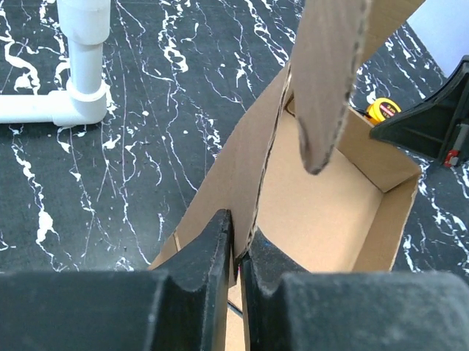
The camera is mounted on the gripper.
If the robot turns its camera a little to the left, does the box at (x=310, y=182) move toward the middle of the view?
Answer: no
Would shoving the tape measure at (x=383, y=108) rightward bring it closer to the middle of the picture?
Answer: no
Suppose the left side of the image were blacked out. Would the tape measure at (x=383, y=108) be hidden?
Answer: no
